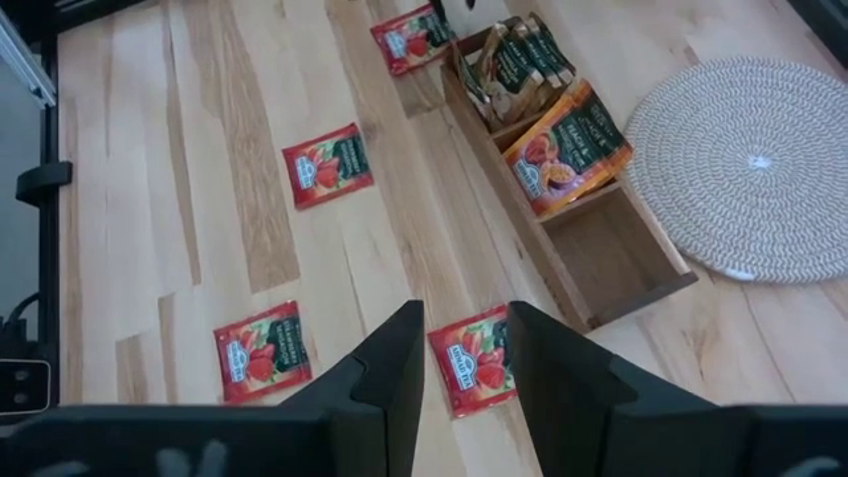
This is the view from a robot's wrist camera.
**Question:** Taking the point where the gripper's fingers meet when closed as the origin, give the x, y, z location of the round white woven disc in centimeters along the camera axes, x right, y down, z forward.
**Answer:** 24.3, -10.9, 23.5

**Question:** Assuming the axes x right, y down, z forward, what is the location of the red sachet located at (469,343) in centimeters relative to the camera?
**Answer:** 3.4, 7.7, 32.7

